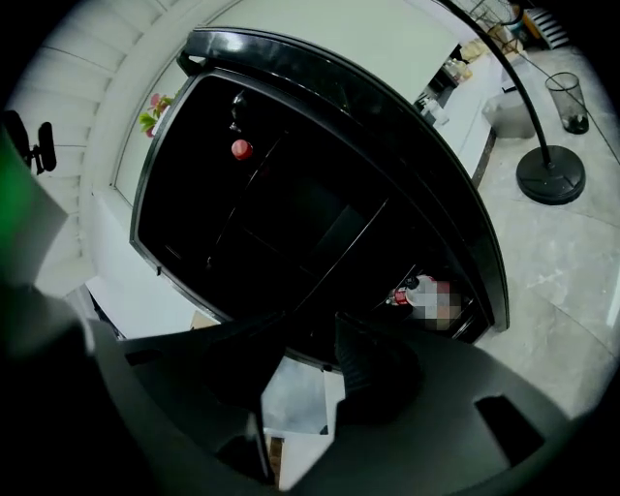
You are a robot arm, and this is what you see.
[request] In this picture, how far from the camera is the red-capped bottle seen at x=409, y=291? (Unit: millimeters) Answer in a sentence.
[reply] The camera is separated from the red-capped bottle seen at x=409, y=291 by 314 mm.
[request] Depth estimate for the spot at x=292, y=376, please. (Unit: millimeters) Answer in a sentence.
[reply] From the viewpoint of this photo, the spot at x=292, y=376 is 777 mm away.
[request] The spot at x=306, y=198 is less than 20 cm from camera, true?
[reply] nope
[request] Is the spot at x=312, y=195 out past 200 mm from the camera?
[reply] yep
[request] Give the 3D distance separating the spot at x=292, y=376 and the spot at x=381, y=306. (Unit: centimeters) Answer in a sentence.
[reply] A string stretched from the spot at x=292, y=376 to the spot at x=381, y=306 would measure 78.2 cm.
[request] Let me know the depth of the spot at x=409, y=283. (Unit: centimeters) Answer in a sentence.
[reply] The camera sees the spot at x=409, y=283 at a depth of 29.3 cm.
